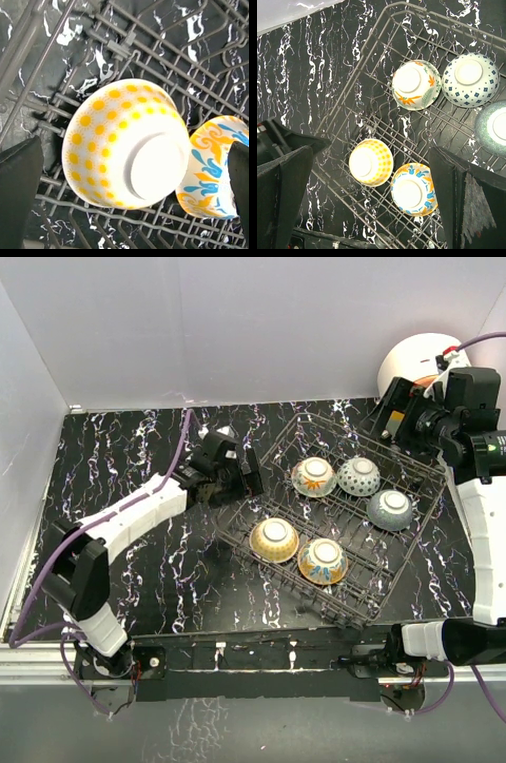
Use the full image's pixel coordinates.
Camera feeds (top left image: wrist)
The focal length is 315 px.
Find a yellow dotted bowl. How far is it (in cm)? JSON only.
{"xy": [125, 154], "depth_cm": 23.0}
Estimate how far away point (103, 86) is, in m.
0.28
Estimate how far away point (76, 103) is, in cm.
26.7
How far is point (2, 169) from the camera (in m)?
0.11
